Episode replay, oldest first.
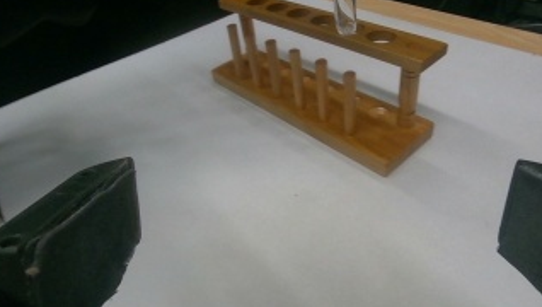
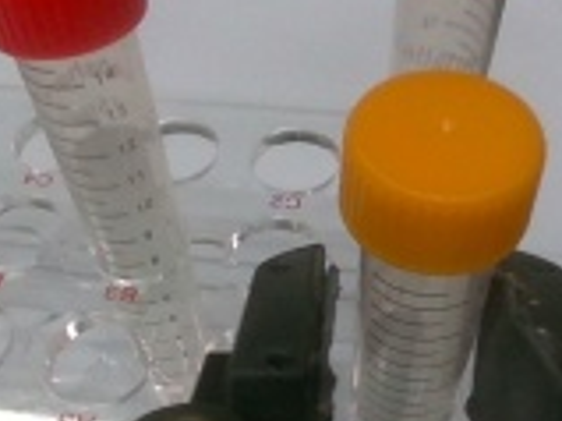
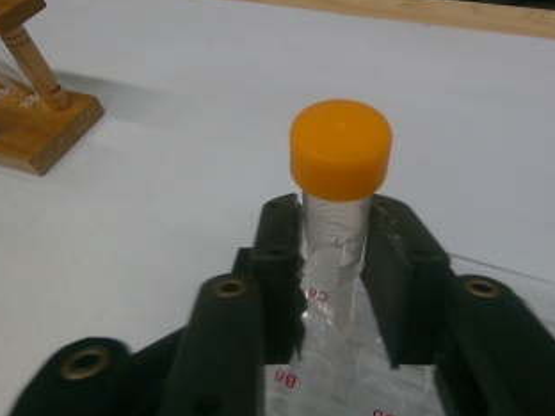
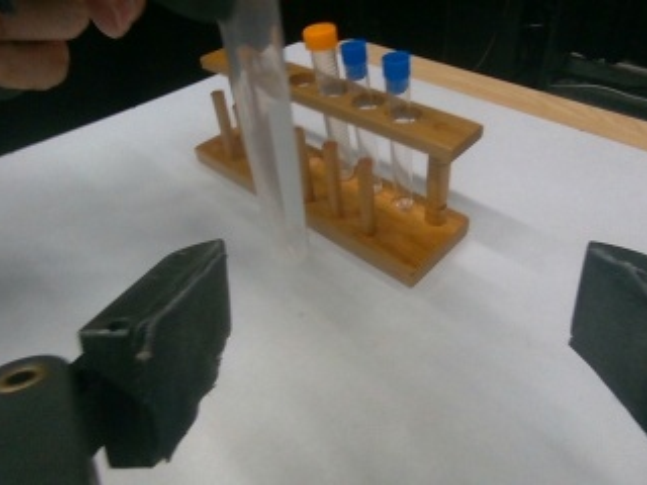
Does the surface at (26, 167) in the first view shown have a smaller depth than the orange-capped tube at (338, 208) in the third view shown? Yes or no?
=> no
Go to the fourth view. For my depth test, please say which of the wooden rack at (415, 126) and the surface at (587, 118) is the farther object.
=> the surface at (587, 118)
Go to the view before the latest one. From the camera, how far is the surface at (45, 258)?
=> 8.4 inches
